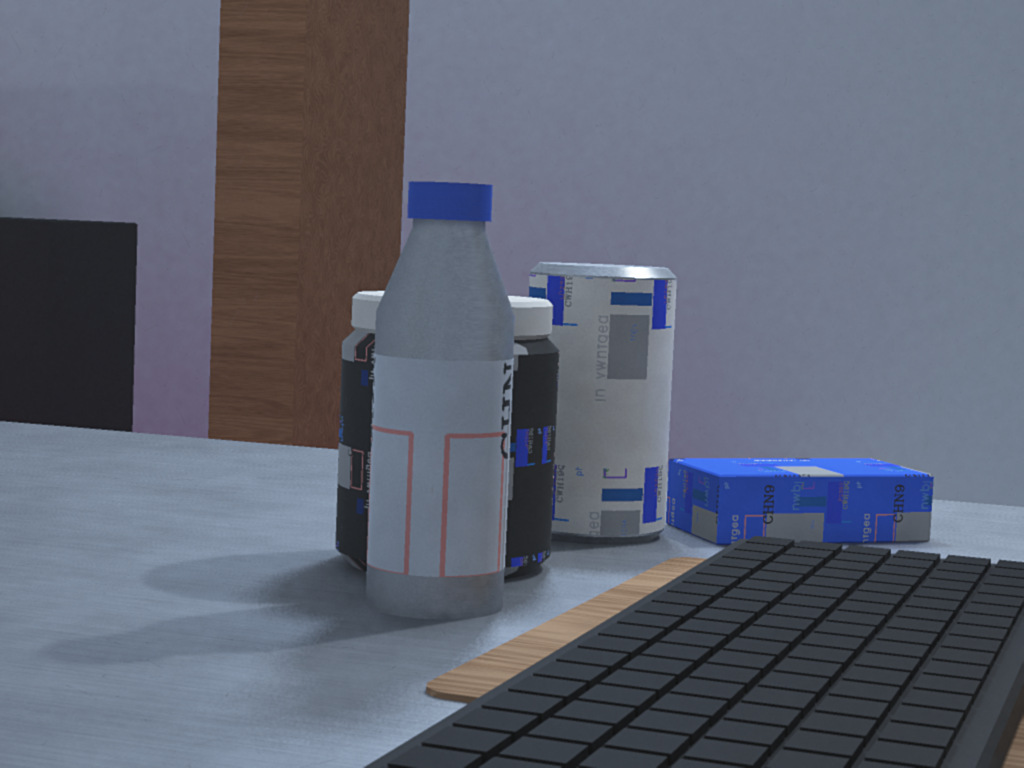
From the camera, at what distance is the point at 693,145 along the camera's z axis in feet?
16.479

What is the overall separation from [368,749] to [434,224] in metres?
0.224

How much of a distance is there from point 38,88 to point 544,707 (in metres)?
3.741

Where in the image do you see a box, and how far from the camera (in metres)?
(799, 500), 0.844 metres

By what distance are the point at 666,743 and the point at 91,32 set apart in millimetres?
3828

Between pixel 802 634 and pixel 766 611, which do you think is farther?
pixel 766 611

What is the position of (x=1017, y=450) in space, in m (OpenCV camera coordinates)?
(1.589, 0.209, 5.876)

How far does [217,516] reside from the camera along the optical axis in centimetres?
85.5

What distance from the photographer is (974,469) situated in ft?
18.935

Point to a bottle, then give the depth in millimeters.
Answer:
(441, 415), 646 millimeters

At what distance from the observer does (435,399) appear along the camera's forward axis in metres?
0.646

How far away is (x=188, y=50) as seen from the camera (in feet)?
13.709

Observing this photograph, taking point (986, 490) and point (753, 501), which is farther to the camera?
point (986, 490)

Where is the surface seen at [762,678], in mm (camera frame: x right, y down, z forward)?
(69, 81, 517)

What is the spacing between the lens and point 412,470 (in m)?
0.649

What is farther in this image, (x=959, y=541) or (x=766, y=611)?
(x=959, y=541)

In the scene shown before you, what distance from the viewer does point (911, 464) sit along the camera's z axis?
561.2cm

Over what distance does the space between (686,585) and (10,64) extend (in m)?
3.582

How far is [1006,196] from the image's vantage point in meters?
5.739
